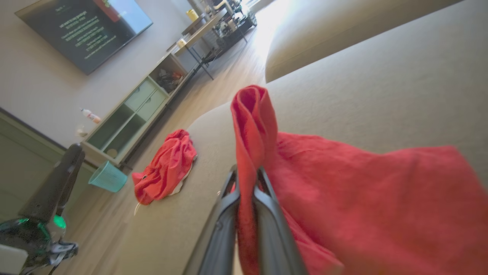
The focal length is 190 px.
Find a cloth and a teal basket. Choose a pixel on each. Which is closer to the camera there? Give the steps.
Cloth: at (343, 190), depth ~ 15.0 cm
Teal basket: at (108, 178), depth ~ 166.5 cm
Comparison: 15.0 < 166.5
Answer: cloth
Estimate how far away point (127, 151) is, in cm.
191.1
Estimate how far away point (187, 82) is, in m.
3.081
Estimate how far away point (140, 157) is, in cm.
205.8
